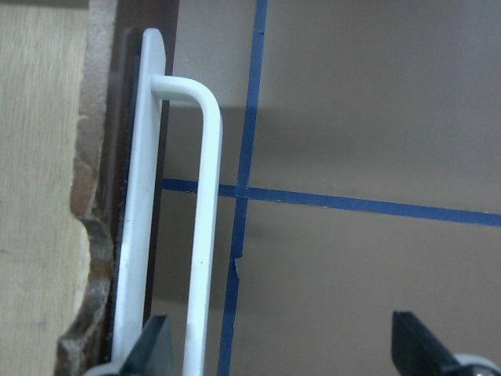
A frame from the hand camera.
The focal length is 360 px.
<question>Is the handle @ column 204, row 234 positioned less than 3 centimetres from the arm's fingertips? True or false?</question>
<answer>false</answer>
